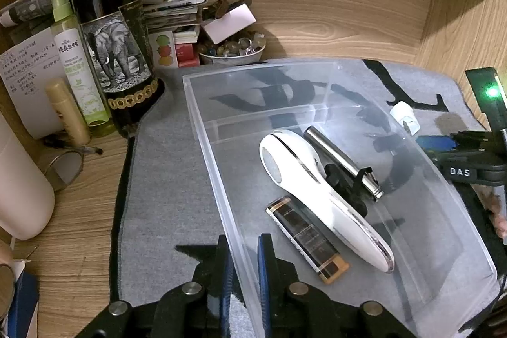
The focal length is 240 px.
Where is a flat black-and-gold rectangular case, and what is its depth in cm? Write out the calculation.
Position in the image: (308, 240)
Opposite edges: (296, 247), (319, 228)
Size in the image = sqrt((319 - 296)**2 + (247 - 228)**2) = 30 px
Actual size ~ 2.3 cm
Depth = focal length * actual size / size in the image = 240 * 2.3 / 30 = 18.4 cm
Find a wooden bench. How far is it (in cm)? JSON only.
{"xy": [69, 242], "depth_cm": 19.1}
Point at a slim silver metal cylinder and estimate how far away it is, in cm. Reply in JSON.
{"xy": [341, 161], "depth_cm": 21.9}
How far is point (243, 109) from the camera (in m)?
0.24
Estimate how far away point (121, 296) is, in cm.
15.9
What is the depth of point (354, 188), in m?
0.20
